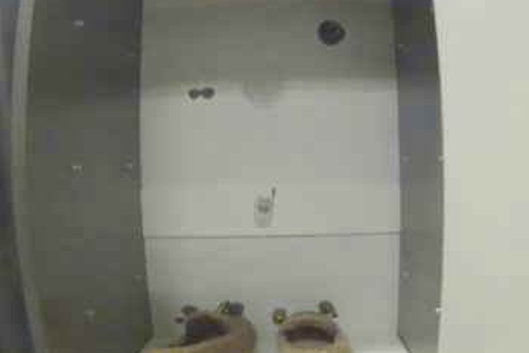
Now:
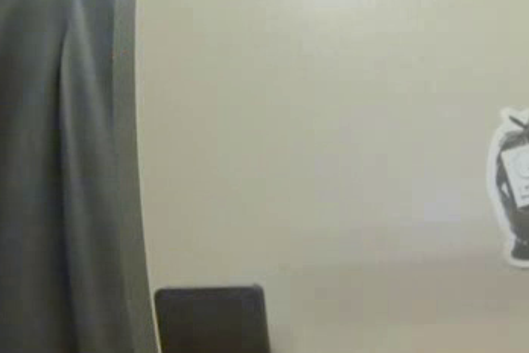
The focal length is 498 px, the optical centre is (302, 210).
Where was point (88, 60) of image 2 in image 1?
out of view
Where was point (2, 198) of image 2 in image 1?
out of view
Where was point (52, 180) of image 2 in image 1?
out of view
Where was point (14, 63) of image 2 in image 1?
out of view
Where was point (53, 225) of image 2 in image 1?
out of view
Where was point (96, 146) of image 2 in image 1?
out of view
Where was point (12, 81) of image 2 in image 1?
out of view
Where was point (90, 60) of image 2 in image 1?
out of view
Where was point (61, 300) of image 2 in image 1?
out of view
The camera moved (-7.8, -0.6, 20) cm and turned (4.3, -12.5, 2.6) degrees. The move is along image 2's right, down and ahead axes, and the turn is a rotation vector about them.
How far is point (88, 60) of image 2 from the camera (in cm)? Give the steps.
Same point in image 1: out of view, so can't triangulate
Depth ≈ 74.8 cm
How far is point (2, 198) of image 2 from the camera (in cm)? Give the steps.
Same point in image 1: out of view, so can't triangulate
Depth ≈ 65.3 cm
